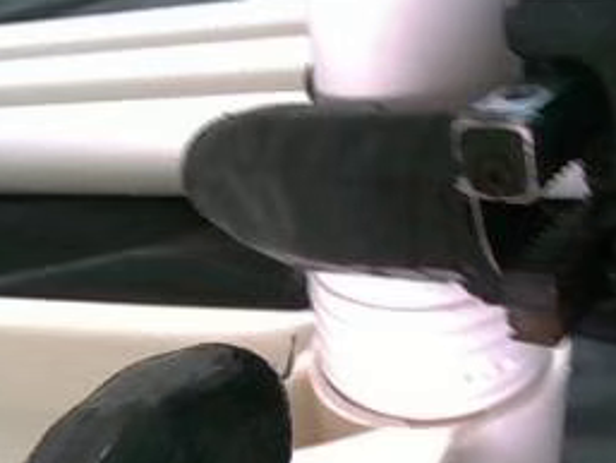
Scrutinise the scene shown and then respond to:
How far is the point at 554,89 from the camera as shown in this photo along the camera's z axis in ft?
0.412

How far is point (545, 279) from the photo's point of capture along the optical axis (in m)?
0.130

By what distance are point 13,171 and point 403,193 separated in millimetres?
230

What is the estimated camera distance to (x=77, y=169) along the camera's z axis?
1.095ft

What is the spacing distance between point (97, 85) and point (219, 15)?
5.5 cm

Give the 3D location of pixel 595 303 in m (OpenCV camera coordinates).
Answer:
(0.042, 0.010, 0.138)

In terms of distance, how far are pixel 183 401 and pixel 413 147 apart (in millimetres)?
69

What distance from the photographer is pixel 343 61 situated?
0.527 feet

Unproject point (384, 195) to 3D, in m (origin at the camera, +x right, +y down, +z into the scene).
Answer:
(0.012, -0.005, 0.147)

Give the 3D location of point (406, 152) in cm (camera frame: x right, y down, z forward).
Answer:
(1.5, -1.1, 14.3)

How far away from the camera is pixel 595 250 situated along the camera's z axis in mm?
132

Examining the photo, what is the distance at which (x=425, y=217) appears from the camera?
14.2 cm

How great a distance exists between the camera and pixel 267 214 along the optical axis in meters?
0.170

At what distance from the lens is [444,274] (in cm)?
14.6

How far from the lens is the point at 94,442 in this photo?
2.89 inches
